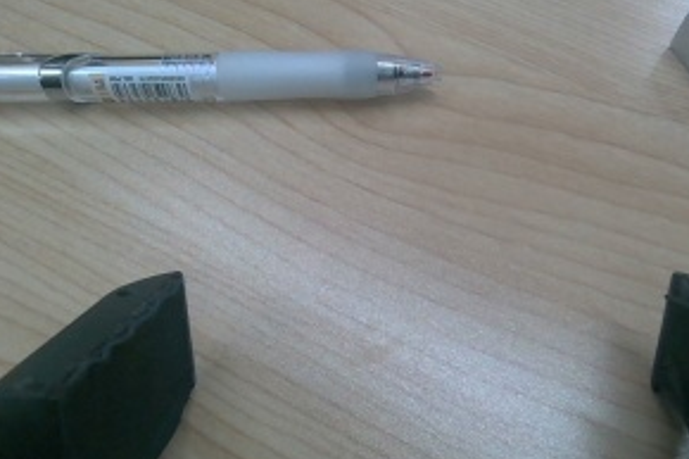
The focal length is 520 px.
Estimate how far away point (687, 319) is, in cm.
7.7
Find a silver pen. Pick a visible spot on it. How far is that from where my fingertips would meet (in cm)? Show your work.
Where the fingertips would meet: pixel (417, 296), depth ≈ 11.2 cm
Silver pen: pixel (257, 74), depth ≈ 12.4 cm
Ahead = object depth − fingertip depth = 12.4 − 11.2 = 1.2 cm
Right of the fingertips ≈ -3.7 cm
Down from the fingertips ≈ -5.2 cm
Distance = √(ahead² + right² + down²) = √(1.2² + (-3.7)² + (-5.2)²) = 6.5 cm
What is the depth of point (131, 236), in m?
0.11
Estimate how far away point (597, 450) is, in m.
0.09
